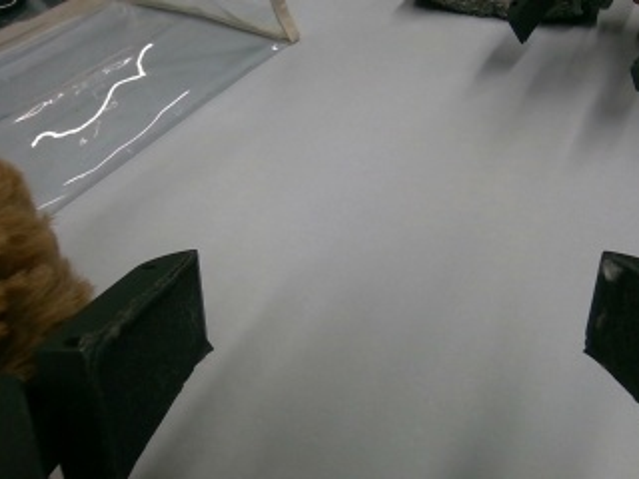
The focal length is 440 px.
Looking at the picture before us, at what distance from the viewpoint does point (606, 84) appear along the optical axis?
0.265 meters

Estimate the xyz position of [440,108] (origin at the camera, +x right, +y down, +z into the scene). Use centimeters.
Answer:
(7.6, -8.2, 26.5)

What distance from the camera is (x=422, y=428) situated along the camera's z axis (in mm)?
150

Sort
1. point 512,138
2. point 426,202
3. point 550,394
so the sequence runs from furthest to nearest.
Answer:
1. point 512,138
2. point 426,202
3. point 550,394

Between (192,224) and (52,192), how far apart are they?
0.285 ft

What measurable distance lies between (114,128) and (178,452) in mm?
205

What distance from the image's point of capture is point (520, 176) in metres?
0.222

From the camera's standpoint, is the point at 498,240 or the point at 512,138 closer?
the point at 498,240

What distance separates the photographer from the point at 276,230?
21.6 centimetres

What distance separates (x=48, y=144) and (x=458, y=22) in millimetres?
301

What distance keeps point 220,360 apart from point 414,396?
7.7 centimetres

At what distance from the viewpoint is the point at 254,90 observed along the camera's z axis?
0.964 ft

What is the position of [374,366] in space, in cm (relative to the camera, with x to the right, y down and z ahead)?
(2.1, 4.9, 16.6)

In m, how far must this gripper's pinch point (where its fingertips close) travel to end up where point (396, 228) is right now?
0.099

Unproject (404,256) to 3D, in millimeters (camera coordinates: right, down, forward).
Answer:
(39, 8, 198)

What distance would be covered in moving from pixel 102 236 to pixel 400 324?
15.3 cm

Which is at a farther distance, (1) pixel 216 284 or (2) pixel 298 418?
(1) pixel 216 284

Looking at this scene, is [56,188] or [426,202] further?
[56,188]

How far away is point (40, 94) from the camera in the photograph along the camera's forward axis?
31.2cm

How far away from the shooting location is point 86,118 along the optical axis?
290 millimetres

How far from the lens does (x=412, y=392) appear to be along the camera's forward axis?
6.23 inches

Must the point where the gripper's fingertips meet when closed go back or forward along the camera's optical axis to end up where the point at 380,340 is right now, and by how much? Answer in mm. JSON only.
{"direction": "forward", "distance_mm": 61}

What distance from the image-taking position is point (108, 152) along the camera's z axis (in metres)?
0.265

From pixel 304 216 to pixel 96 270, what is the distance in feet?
0.327

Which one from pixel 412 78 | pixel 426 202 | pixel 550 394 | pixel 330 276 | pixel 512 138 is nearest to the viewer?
pixel 550 394

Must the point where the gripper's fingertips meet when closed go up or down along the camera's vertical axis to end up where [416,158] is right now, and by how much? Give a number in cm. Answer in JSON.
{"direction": "up", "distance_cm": 5.3}

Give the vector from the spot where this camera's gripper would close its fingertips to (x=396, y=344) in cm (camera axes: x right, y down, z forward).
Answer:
(1.1, 3.4, 5.9)
